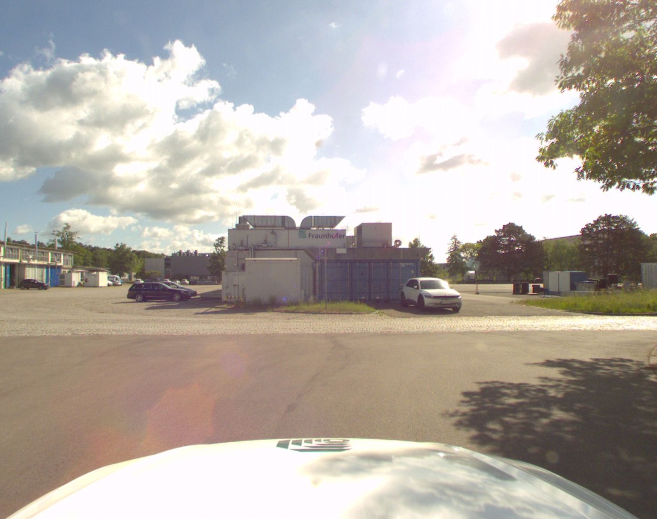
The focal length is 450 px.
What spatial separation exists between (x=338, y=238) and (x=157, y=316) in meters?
15.8

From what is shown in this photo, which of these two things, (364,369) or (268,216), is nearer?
(364,369)

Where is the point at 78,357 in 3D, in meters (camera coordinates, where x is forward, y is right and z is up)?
(8.58, -4.97, -1.92)

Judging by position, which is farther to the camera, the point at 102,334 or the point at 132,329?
the point at 132,329

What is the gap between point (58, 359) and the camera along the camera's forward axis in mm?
8340

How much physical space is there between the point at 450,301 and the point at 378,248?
11605 millimetres

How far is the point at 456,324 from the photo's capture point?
614 inches

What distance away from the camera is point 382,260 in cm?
2671

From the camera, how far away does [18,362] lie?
26.5 feet

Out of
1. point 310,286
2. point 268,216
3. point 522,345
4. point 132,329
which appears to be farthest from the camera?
point 268,216

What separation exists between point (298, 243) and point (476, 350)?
77.2ft

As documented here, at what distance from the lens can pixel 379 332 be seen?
1293 centimetres

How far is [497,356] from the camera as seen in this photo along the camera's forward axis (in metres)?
9.02

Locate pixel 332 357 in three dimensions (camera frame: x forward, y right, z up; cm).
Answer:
(838, 4, -182)

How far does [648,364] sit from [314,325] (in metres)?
9.28

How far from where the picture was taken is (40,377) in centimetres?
683

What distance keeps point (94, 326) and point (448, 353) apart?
11733 mm

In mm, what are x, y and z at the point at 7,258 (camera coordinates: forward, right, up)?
(69963, -52184, 194)

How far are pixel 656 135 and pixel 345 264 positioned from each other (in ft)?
60.4

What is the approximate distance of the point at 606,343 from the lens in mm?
11150

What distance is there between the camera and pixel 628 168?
9250mm

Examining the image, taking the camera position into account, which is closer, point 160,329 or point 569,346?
point 569,346

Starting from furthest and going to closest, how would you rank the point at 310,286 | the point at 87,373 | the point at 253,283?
1. the point at 310,286
2. the point at 253,283
3. the point at 87,373
